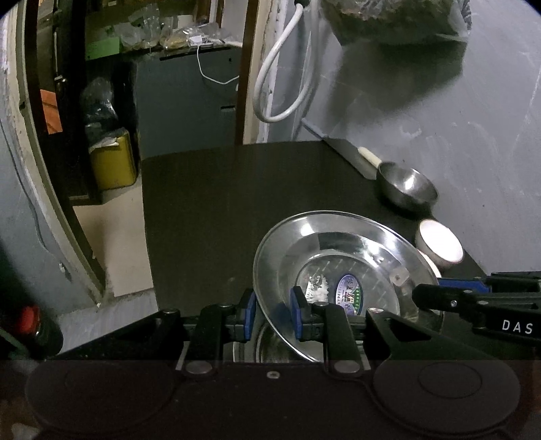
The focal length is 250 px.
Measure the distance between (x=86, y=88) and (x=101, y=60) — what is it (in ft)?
0.79

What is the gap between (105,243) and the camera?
1.17 meters

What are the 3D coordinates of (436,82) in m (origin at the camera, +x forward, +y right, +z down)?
(0.336, 0.303, -0.277)

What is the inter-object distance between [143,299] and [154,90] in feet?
2.96

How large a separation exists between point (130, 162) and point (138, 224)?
45.2 cm

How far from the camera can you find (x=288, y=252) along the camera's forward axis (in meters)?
0.20

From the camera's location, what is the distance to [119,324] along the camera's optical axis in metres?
0.90

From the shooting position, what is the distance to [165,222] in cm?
31.7

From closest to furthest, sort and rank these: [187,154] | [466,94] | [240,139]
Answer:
[466,94] → [187,154] → [240,139]

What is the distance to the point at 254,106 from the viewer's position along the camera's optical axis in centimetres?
58.2

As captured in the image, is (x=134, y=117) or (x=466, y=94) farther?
(x=134, y=117)

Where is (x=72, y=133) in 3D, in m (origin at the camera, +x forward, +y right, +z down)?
(1.013, -1.142, -0.558)

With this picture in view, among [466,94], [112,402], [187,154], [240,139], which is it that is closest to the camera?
[112,402]

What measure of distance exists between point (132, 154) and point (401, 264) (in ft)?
5.54

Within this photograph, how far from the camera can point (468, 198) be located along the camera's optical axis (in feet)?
1.15

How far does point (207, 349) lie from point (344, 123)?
648 mm

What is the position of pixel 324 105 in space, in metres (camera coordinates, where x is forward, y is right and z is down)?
(0.642, 0.145, -0.358)

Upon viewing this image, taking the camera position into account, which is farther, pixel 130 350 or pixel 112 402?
pixel 130 350

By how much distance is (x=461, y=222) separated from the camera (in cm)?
37.5

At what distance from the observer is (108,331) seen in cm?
85.6

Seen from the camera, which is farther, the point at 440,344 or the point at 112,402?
the point at 440,344

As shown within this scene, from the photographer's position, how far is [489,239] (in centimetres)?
32.3

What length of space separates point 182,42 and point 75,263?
1060 mm
